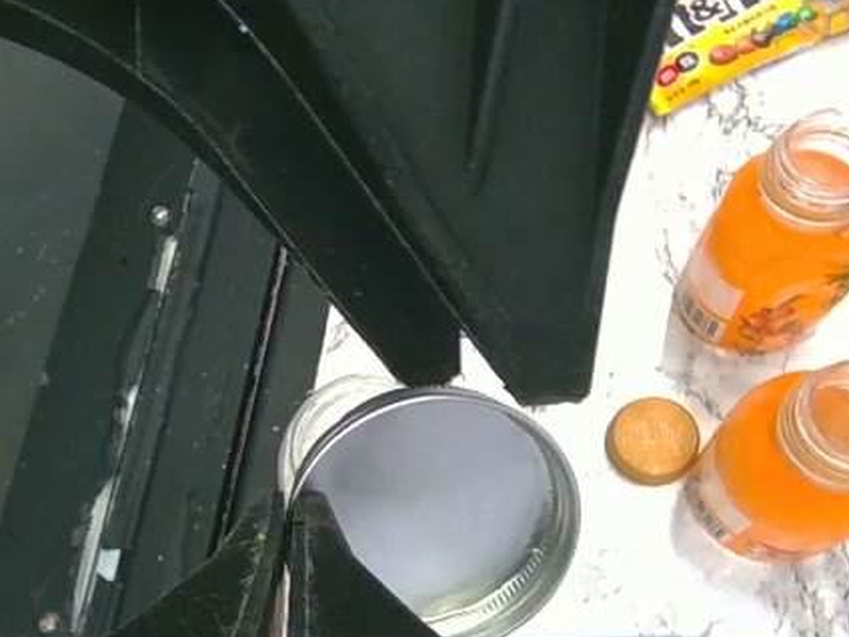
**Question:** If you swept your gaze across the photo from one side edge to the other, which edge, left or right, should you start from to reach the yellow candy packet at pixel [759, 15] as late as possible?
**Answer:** left

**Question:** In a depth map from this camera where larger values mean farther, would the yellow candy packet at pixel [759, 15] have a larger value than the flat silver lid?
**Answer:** yes

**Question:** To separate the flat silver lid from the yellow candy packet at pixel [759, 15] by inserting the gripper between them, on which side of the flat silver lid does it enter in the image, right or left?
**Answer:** right

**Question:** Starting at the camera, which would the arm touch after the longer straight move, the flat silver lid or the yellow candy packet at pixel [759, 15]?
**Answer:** the yellow candy packet

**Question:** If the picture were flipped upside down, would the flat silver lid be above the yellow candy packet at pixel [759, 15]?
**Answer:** yes

